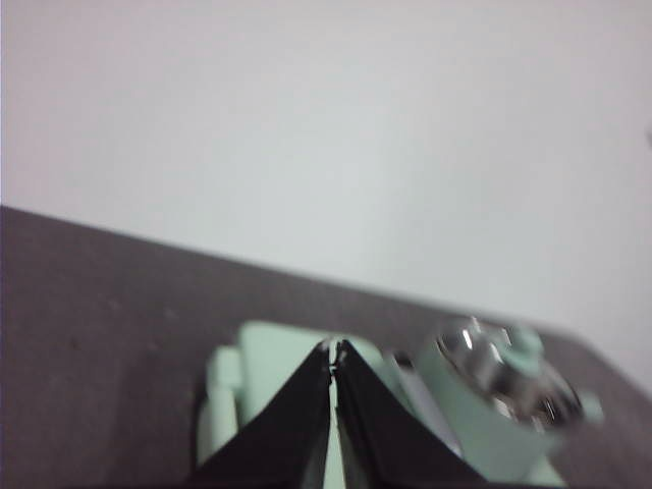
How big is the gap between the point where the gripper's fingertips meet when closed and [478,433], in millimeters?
348

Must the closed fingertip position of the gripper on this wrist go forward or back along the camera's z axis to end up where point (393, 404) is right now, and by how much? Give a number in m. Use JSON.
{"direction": "back", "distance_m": 0.037}

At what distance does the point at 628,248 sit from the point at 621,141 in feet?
0.886

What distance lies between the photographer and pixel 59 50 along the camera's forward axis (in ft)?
1.939

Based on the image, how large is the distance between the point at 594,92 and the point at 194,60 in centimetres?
69.5

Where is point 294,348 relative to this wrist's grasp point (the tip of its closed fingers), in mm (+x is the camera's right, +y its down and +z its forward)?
(-40, 74, 339)

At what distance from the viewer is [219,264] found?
2.428 ft

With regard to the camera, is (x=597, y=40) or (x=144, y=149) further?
(x=597, y=40)

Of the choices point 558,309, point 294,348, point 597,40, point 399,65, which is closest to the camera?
point 294,348

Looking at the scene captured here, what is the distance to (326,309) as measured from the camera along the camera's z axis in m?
0.746

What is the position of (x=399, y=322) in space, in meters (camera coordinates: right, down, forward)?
(0.115, 0.135, 0.805)

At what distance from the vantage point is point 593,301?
3.577ft

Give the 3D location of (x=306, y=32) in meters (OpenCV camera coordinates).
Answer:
(-0.040, -0.306, 0.666)

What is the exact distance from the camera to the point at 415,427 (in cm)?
7.9

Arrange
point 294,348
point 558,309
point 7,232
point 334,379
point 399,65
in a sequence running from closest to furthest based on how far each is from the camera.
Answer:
point 334,379, point 294,348, point 7,232, point 399,65, point 558,309

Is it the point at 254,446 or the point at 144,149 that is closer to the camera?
the point at 254,446

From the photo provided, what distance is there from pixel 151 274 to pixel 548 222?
2.492ft

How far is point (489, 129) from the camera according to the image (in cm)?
81.8

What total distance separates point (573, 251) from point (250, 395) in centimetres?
85.6

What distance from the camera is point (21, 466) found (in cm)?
34.2

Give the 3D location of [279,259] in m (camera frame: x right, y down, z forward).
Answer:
(-0.095, 0.025, 0.813)

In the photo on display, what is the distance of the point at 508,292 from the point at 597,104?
1.331 feet

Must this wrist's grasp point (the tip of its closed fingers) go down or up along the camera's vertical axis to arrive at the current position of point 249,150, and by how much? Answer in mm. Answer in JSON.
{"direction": "up", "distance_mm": 176}

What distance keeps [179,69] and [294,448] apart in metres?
0.661

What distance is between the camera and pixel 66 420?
0.391m

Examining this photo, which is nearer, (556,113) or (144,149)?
(144,149)

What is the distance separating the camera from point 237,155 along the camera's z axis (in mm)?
713
